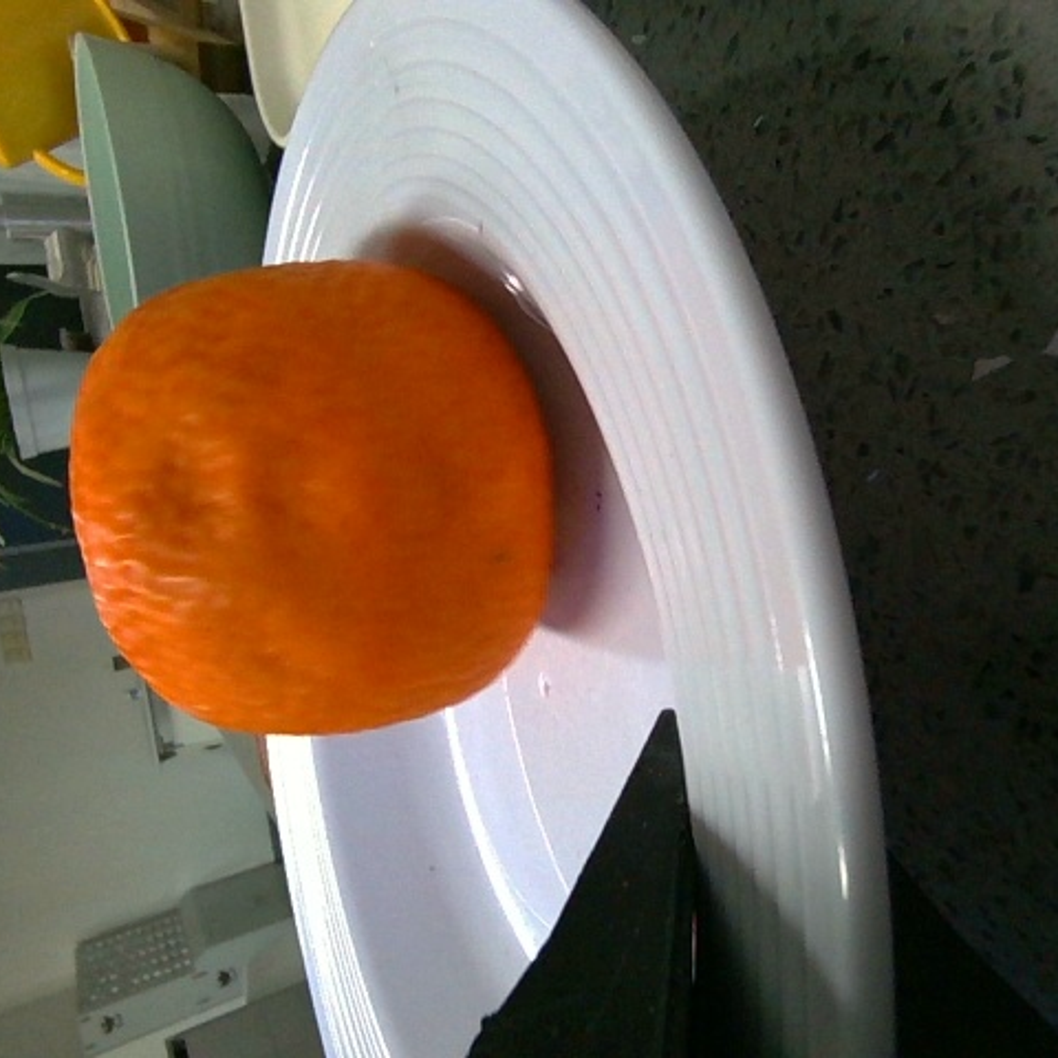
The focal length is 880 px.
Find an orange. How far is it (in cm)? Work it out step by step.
Position in the image: (309, 483)
Opposite edges: (76, 521), (549, 474)
Size in pixels = √((549 - 76)² + (521 - 474)²) = 475 px
Physical size ≈ 6.4 cm
Depth = focal length × physical size / size in pixels = 880 × 6.4 / 475 = 11.9 cm
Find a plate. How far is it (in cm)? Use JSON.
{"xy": [486, 144], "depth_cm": 10.1}
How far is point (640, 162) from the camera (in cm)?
6.9
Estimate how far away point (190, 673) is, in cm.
11.7
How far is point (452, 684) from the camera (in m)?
0.14
